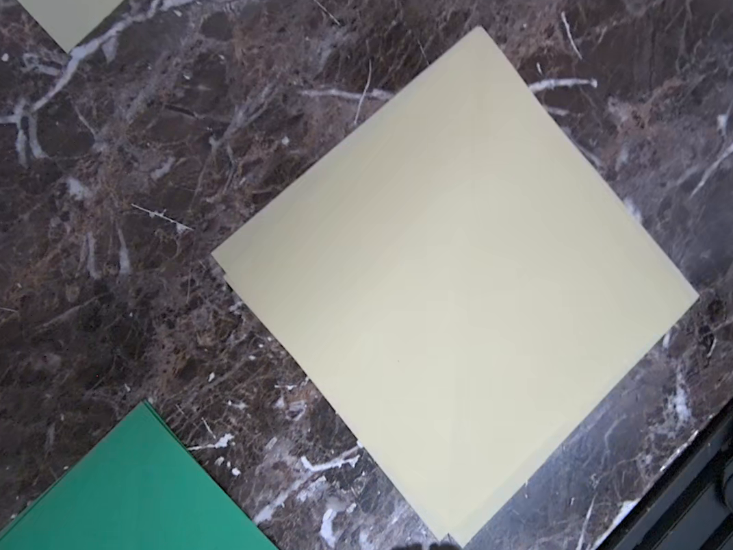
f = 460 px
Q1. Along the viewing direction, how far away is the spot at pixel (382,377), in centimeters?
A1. Around 25.9 cm.

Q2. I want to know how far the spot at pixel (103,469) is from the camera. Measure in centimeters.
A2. The depth is 26.1 cm.

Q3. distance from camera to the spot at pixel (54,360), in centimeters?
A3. Approximately 26.9 cm.

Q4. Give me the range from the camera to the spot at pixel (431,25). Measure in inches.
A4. Maybe 10.8 in.

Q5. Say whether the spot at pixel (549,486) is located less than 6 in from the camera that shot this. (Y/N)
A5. N

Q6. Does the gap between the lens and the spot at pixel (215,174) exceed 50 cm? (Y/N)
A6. N

